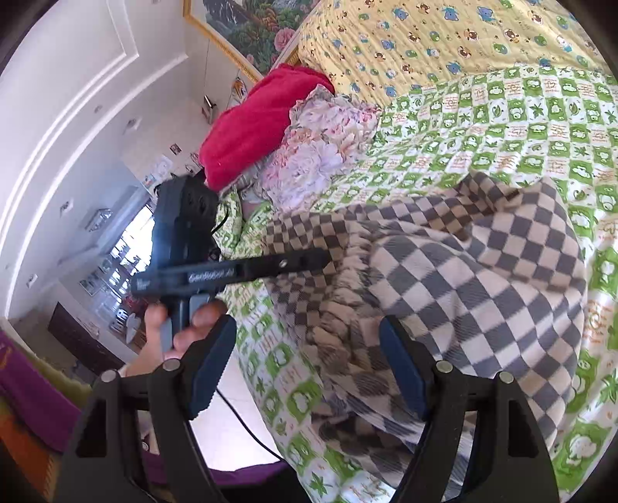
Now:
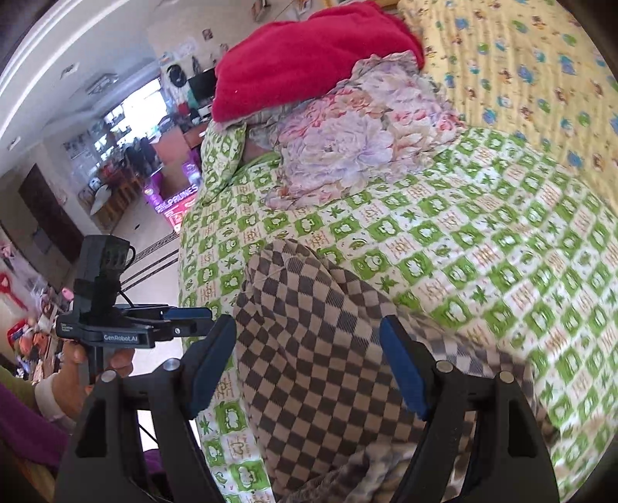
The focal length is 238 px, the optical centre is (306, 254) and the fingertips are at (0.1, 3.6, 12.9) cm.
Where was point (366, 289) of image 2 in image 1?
[348, 219]
